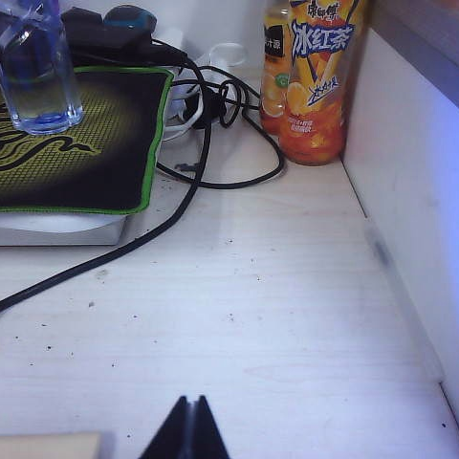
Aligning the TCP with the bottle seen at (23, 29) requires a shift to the left.
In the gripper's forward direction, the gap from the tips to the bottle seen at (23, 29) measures 26.8 centimeters.
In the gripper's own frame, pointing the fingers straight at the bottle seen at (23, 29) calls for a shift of 14.2 centimeters to the left and 4.1 centimeters up.
